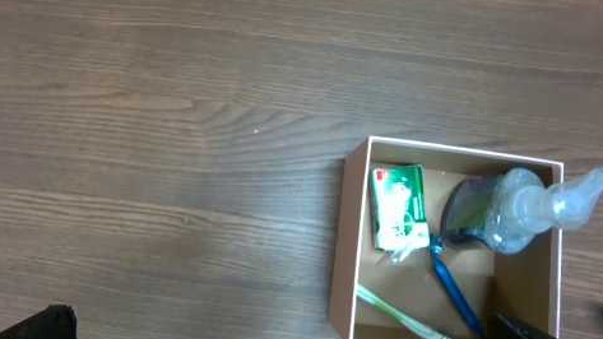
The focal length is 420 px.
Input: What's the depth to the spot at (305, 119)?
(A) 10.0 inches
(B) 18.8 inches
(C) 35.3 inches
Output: B
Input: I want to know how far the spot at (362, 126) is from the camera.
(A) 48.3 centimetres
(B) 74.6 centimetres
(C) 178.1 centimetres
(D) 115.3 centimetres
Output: A
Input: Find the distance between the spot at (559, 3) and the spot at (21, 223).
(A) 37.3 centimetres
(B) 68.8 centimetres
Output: B
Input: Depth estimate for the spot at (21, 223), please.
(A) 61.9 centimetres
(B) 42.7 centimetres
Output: B
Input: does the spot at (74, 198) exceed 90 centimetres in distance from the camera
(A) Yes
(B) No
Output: B
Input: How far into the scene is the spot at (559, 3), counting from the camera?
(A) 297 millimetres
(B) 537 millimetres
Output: B
